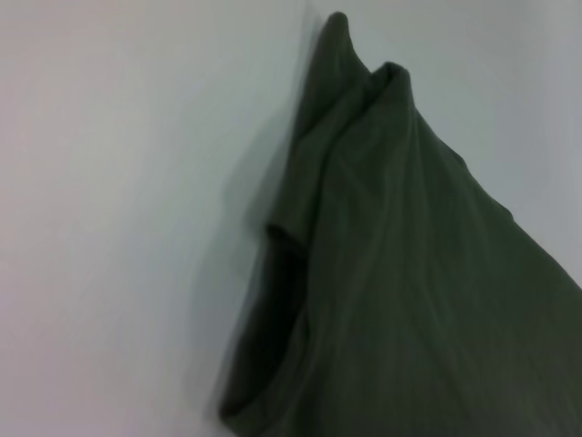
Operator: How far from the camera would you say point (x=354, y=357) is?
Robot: 24.8 centimetres.
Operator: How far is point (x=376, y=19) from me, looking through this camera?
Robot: 37.8 centimetres.
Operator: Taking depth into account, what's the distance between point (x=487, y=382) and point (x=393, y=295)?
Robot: 9.5 centimetres.
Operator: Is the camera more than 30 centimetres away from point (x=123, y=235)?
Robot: No.
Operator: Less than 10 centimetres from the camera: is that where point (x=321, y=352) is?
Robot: No.
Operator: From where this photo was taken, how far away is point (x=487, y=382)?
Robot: 32.6 centimetres.
